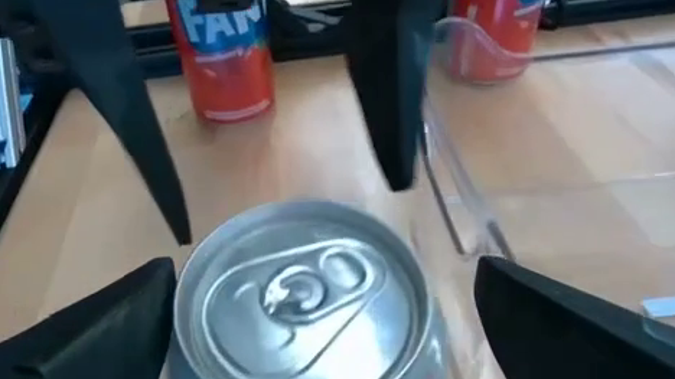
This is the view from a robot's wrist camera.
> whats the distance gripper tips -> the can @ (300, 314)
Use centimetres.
1.5 centimetres
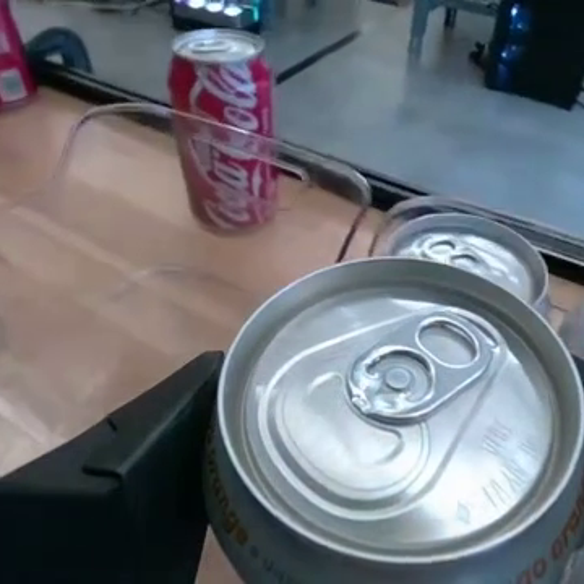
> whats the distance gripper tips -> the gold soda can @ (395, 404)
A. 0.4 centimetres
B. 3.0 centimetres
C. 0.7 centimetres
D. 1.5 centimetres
B
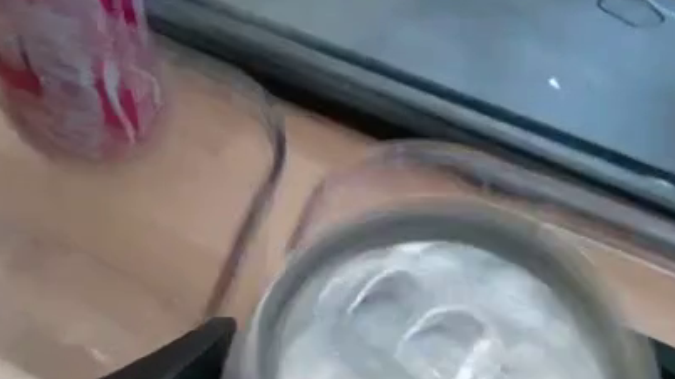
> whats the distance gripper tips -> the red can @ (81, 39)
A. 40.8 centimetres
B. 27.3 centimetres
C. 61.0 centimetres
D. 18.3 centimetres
D
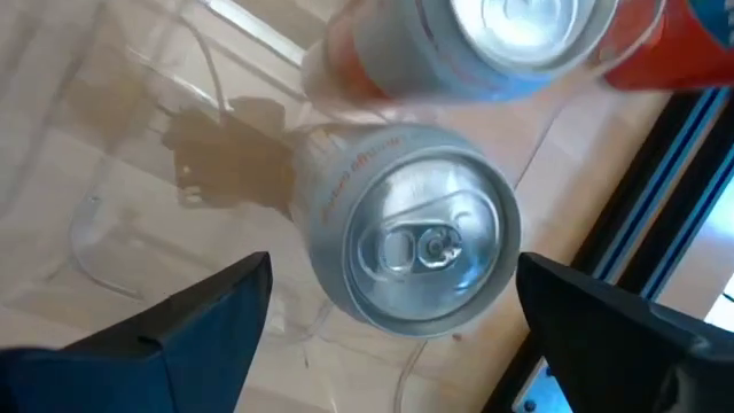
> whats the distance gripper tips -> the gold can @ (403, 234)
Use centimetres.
1.1 centimetres
